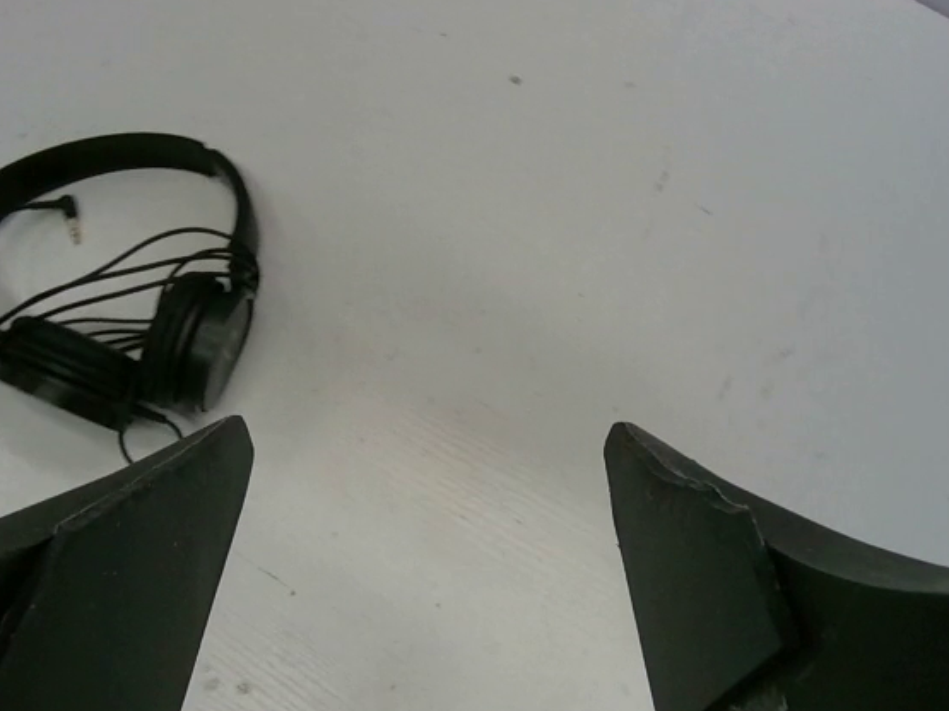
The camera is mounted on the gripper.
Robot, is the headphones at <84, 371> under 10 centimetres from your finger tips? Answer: no
